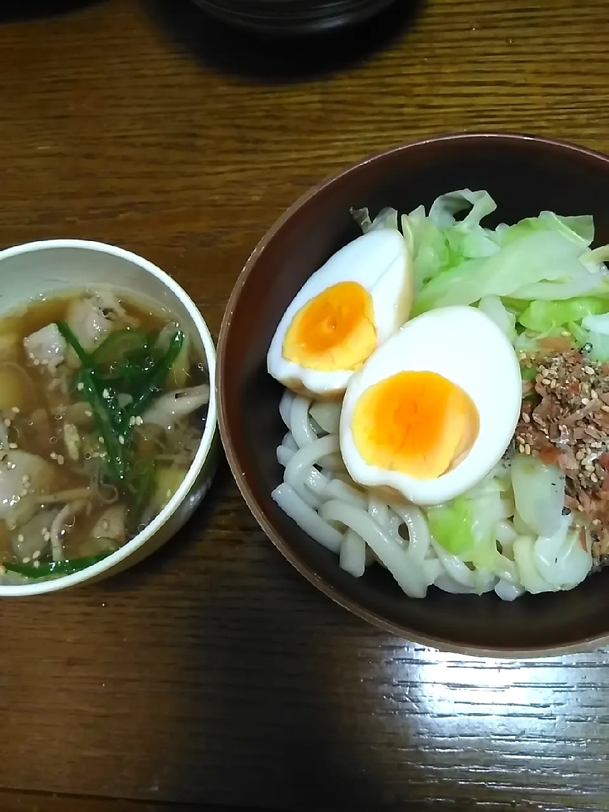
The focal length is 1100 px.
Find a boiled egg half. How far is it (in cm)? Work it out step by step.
Position in the image: (432, 408)
Endpoints: (375, 486), (493, 323)
Span in the image = sqrt((493 - 375)^2 + (486 - 323)^2) = 201 px
Actual span: about 5.5 cm
Distance = focal length * actual span / span in the image = 1100 * 5.5 / 201 = 30.1 cm
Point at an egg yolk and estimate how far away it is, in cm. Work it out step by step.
Position in the image: (415, 424)
Endpoints: (351, 424), (478, 424)
Span in the image = 478 - 351 = 127 px
Actual span: about 3.5 cm
Distance = focal length * actual span / span in the image = 1100 * 3.5 / 127 = 30.3 cm
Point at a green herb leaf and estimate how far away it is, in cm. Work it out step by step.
Position in the image: (55, 566)
Endpoints: (6, 569), (113, 550)
Span in the image = sqrt((113 - 6)^2 + (569 - 550)^2) = 109 px
Actual span: about 3.2 cm
Distance = focal length * actual span / span in the image = 1100 * 3.2 / 109 = 32.3 cm
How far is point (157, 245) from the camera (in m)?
0.367
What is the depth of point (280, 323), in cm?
32.2
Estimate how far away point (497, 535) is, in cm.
31.5
